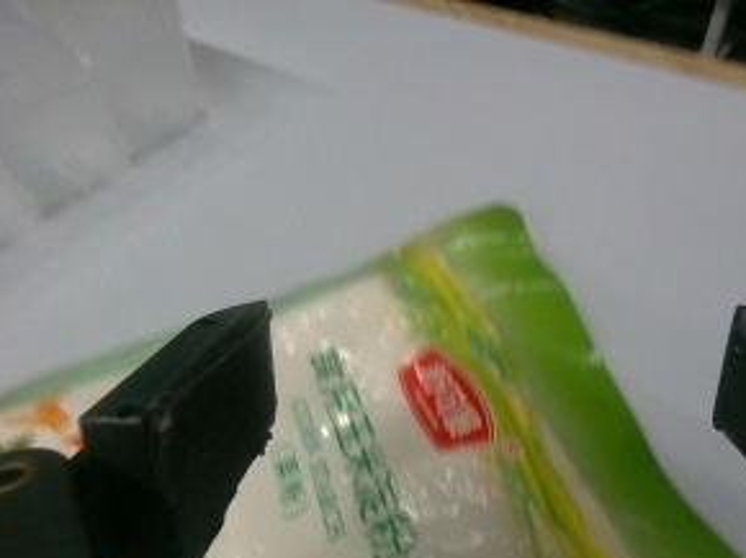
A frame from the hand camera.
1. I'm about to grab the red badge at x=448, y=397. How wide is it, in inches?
0.7 in
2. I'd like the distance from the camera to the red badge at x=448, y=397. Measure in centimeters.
16.3 cm
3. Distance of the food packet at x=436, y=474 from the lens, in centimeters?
14.7 cm
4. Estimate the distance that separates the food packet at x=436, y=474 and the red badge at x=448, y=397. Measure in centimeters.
2.4 cm
